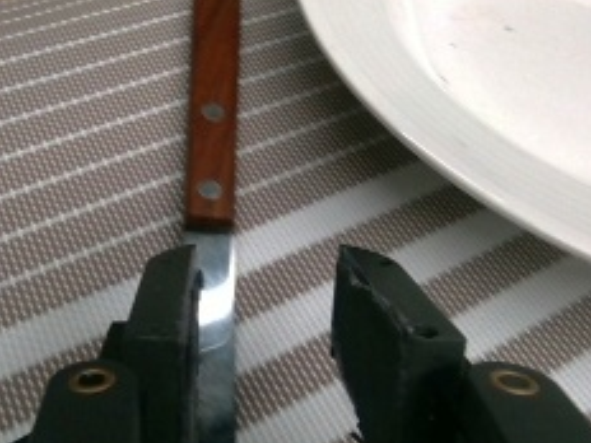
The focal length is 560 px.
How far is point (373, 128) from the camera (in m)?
0.17
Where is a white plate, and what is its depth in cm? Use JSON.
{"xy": [554, 70], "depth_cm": 17.8}
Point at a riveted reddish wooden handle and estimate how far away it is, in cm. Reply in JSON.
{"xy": [217, 1], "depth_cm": 18.3}
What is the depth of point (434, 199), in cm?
15.7
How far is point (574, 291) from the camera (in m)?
0.14
